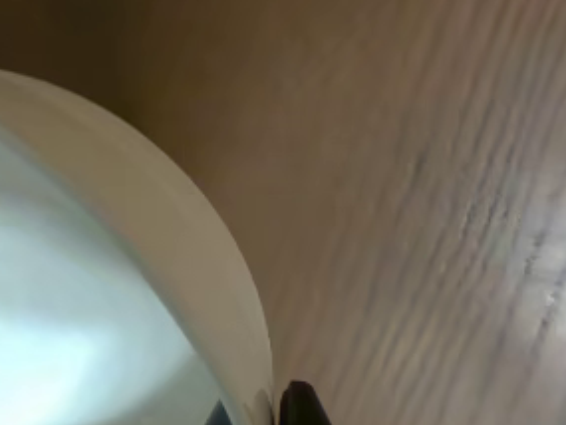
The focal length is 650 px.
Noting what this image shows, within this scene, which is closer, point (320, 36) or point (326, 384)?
point (320, 36)

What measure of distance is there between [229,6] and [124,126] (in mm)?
37

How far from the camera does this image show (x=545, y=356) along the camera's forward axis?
16.3 cm

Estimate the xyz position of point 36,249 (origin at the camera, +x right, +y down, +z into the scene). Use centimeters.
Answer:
(-5.5, 0.8, 14.2)

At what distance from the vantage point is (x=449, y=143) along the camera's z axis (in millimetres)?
147

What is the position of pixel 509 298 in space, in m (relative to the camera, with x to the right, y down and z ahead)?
(0.055, 0.021, 0.159)

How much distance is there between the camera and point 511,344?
0.534ft

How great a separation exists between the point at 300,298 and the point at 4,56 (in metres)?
0.094

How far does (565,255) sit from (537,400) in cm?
4.1

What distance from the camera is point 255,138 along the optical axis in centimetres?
15.2

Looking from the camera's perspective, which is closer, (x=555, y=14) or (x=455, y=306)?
(x=555, y=14)

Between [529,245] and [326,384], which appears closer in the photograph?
[529,245]

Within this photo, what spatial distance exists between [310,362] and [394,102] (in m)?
0.072

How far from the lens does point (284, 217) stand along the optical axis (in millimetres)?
158

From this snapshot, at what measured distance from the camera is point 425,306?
6.38 inches

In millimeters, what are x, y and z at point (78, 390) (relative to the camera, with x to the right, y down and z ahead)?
(-48, 41, 149)

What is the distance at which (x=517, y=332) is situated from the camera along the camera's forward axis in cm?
16.2

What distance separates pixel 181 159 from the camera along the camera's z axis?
6.12 inches

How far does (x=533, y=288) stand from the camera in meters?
0.157

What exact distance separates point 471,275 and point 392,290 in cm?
1.9

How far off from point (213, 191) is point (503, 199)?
0.068 m
